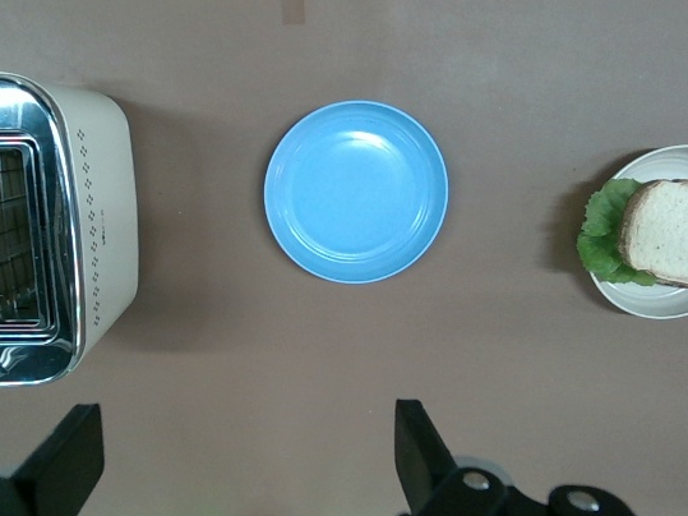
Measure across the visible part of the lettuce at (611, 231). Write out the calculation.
Physical size ≈ 10.9 cm
Edges: (603, 185), (621, 282)
Apparent size = sqrt((621 - 603)^2 + (282 - 185)^2) = 99 px
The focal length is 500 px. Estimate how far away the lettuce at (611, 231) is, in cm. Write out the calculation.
Distance from the camera = focal length * physical size / apparent size = 500 * 10.9 / 99 = 55.1 cm
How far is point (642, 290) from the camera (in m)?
0.569
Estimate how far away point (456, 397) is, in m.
0.604
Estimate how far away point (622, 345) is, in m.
0.595
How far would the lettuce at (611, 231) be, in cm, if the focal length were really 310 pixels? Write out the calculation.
Distance from the camera = focal length * physical size / apparent size = 310 * 10.9 / 99 = 34.1 cm
